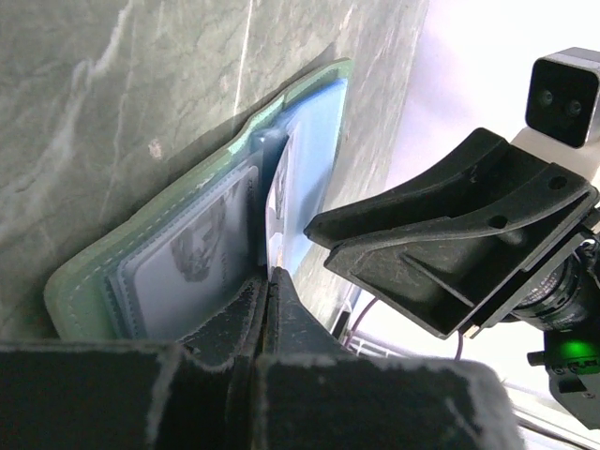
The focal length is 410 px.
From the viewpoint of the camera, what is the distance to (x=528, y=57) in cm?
46.4

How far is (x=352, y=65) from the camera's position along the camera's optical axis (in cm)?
22.2

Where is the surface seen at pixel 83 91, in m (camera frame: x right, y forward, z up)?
(-0.038, 0.069, 0.023)

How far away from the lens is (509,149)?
226 millimetres

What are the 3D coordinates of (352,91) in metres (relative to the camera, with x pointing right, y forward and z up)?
(0.031, 0.240, 0.079)

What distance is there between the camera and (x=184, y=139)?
10.1 cm

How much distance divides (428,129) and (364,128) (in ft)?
0.900

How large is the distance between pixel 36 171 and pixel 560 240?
21.8 centimetres

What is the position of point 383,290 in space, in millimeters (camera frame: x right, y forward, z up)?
(41, 200, -32)

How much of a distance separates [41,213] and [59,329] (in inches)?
0.93

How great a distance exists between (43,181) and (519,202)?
191 mm

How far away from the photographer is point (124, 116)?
8.0 cm

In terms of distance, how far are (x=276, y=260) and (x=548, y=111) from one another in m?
0.181

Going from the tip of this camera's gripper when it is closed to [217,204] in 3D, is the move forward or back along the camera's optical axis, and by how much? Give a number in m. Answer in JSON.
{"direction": "back", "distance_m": 0.034}

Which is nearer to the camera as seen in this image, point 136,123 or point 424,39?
point 136,123

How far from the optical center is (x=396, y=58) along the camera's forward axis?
1.136 feet

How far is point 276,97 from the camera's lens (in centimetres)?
14.2

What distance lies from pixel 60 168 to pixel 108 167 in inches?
0.44

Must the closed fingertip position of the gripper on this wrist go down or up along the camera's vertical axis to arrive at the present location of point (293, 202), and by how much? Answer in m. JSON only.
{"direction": "up", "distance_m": 0.028}

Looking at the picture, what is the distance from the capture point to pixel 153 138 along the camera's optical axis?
9.0 centimetres

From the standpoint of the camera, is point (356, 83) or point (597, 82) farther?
point (356, 83)

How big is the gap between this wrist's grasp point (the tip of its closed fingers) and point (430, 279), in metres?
0.096

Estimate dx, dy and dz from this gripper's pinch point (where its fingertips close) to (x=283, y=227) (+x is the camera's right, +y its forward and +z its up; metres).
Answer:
(0.004, 0.009, 0.017)

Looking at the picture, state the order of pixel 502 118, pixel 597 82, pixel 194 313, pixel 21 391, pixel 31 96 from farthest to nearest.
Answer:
pixel 502 118
pixel 597 82
pixel 194 313
pixel 31 96
pixel 21 391

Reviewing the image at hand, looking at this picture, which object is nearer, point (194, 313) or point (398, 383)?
point (398, 383)

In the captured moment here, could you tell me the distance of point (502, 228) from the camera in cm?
18.6

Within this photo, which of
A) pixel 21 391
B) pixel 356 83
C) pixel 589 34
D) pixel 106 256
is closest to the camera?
pixel 21 391
